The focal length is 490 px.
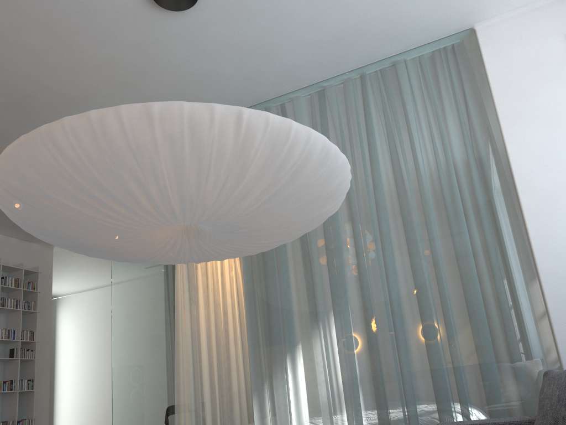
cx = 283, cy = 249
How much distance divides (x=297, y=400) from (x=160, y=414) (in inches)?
39.7

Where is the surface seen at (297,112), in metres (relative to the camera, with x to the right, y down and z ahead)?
(0.10, -0.95, 3.39)

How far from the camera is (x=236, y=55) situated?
302 cm

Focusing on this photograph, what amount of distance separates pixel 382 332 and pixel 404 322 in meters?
0.14

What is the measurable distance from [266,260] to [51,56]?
5.80 ft

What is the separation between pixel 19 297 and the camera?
5.30 meters

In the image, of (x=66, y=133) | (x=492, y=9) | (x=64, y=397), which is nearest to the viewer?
(x=66, y=133)

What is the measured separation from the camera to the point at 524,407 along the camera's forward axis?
245 centimetres

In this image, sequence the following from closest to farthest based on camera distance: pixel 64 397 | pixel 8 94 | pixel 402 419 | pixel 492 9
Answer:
1. pixel 402 419
2. pixel 492 9
3. pixel 8 94
4. pixel 64 397

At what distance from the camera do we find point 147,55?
2.93 metres

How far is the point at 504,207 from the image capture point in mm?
2695

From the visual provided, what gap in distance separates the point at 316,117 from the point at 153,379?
2125 mm

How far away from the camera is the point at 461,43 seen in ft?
9.86

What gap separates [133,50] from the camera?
9.45 feet

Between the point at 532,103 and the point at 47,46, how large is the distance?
9.05ft

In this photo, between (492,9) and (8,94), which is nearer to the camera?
(492,9)

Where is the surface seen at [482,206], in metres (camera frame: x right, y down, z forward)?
(1.12, -0.24, 2.74)

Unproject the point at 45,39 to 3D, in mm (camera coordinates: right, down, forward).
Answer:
(-1322, -1167, 2723)

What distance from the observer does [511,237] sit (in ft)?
8.69

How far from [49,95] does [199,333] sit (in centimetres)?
185

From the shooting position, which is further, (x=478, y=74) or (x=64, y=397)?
(x=64, y=397)

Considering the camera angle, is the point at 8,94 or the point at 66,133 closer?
the point at 66,133

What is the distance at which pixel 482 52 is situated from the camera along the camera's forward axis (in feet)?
9.63
